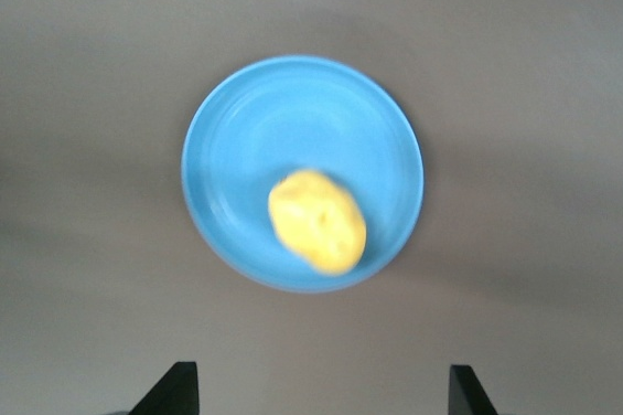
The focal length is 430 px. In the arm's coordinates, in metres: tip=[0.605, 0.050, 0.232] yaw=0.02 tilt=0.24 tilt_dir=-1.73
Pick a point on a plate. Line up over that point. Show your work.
Plate: at (290, 114)
Spot straight below the gripper: (349, 211)
Offset right in the image ≈ -0.050 m
Offset up in the image ≈ 0.073 m
Image right, in the arm's axes = (cos(yaw), sin(yaw)) = (cos(0.02), sin(0.02)) = (1.000, 0.020)
Image up, in the arm's axes = (-sin(yaw), cos(yaw)) = (-0.020, 1.000)
Move = offset right × image right + offset up × image up = -0.050 × (1.000, 0.020) + 0.073 × (-0.020, 1.000) = (-0.051, 0.072) m
Target = tip + move = (0.605, 0.050) + (-0.051, 0.072) = (0.554, 0.122) m
Length of the move = √((-0.051)² + 0.072²) = 0.088 m
Lined up to begin with (within 0.02 m)? 0.088 ≥ 0.02, so no
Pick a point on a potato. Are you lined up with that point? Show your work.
Potato: at (317, 219)
Spot straight below the gripper: (349, 211)
Offset right in the image ≈ -0.025 m
Offset up in the image ≈ -0.001 m
Image right, in the arm's axes = (cos(yaw), sin(yaw)) = (cos(0.02), sin(0.02)) = (1.000, 0.020)
Image up, in the arm's axes = (-sin(yaw), cos(yaw)) = (-0.020, 1.000)
Move = offset right × image right + offset up × image up = -0.025 × (1.000, 0.020) + (-0.001) × (-0.020, 1.000) = (-0.025, -0.002) m
Target = tip + move = (0.605, 0.050) + (-0.025, -0.002) = (0.580, 0.048) m
Length of the move = √((-0.025)² + (-0.002)²) = 0.025 m
Lined up (within 0.02 m)? 0.025 ≥ 0.02, so no
